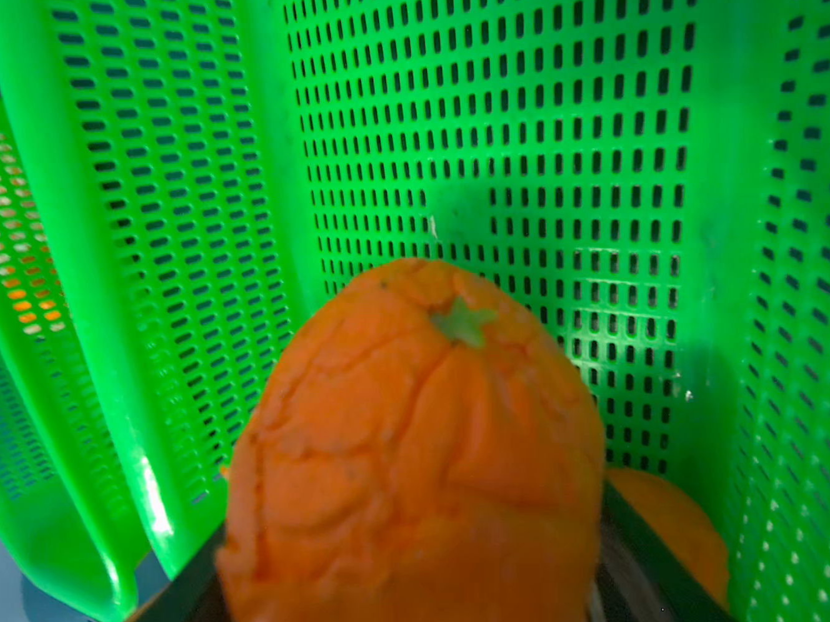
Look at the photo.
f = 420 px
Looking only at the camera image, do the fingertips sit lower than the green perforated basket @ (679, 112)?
Yes

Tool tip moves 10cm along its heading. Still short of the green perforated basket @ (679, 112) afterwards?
No

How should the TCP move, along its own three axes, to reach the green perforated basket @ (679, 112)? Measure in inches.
3.2in to the right, 2.6in up and 3.1in forward

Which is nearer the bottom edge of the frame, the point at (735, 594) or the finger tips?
The point at (735, 594)

